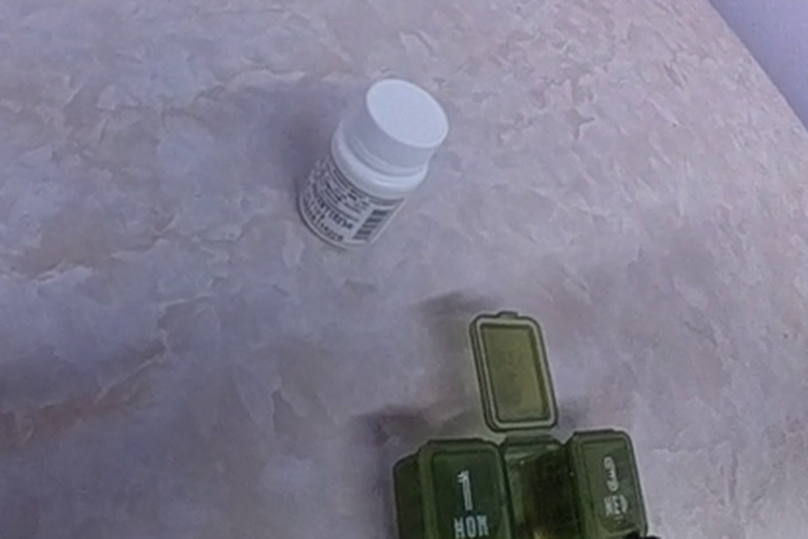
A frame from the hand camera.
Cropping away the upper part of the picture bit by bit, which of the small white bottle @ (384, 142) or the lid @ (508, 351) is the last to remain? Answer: the lid
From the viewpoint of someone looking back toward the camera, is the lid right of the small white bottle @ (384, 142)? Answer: no
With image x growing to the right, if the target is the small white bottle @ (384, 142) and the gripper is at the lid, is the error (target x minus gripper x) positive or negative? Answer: negative
